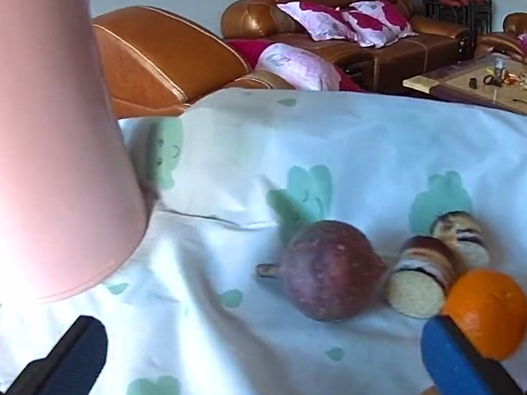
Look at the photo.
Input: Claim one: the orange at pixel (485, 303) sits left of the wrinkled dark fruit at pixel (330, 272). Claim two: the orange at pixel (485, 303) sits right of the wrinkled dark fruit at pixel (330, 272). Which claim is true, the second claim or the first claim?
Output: The second claim
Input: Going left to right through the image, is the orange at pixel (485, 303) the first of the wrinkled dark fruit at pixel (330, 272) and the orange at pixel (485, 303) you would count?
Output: No
